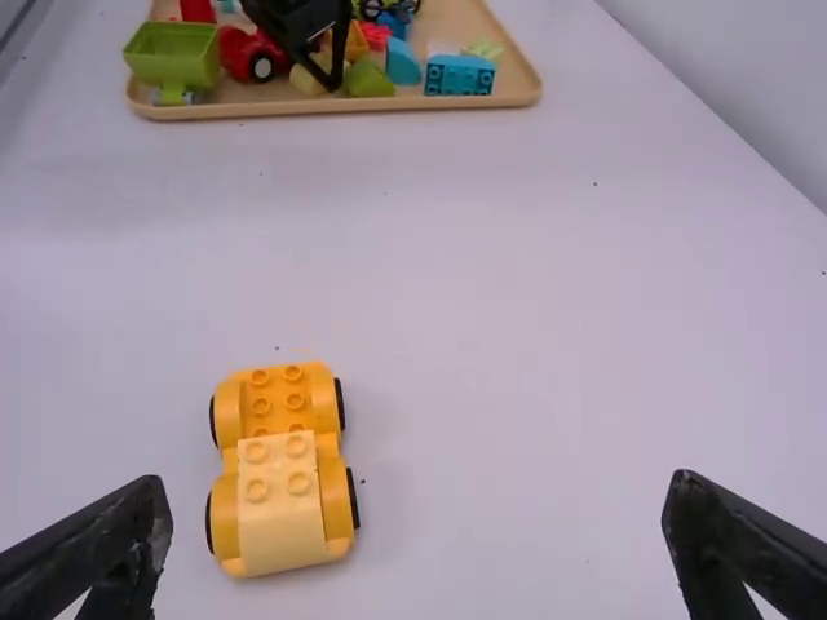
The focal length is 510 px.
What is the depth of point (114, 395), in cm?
26.3
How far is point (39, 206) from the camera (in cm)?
34.9
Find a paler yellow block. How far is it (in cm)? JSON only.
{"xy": [282, 513], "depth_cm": 19.5}
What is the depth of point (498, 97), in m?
0.465
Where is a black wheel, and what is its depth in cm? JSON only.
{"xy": [352, 487], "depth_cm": 21.6}
